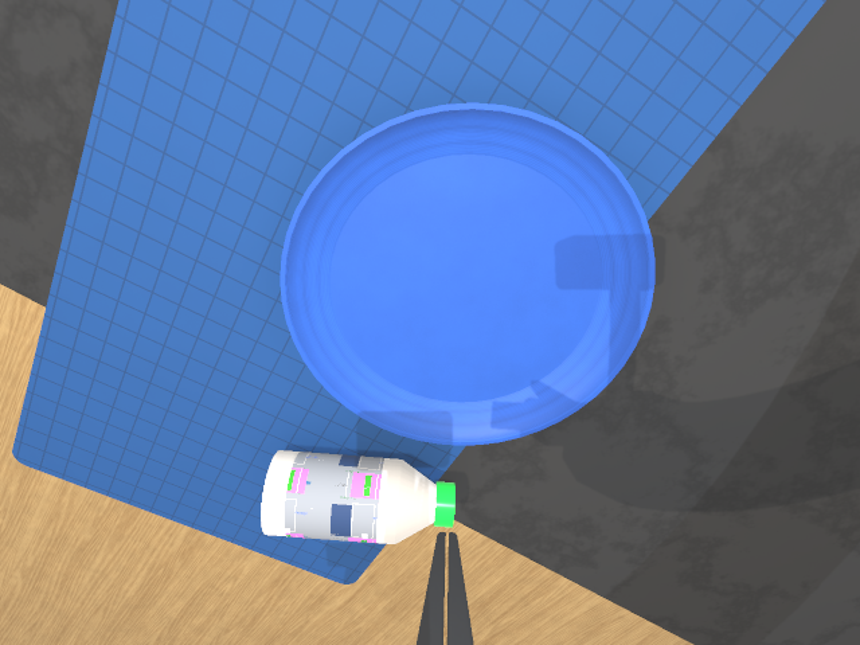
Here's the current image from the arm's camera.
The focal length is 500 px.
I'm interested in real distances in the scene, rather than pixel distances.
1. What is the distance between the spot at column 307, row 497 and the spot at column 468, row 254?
188 millimetres.
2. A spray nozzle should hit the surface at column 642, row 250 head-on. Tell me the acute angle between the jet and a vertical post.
41°.
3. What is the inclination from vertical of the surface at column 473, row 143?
66°.
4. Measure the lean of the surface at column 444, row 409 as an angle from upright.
67°.
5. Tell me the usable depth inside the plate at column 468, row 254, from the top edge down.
14 millimetres.
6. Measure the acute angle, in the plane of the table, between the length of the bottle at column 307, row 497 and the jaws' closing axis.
5°.
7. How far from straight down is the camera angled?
28°.
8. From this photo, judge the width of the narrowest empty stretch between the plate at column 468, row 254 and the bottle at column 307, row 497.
21 millimetres.
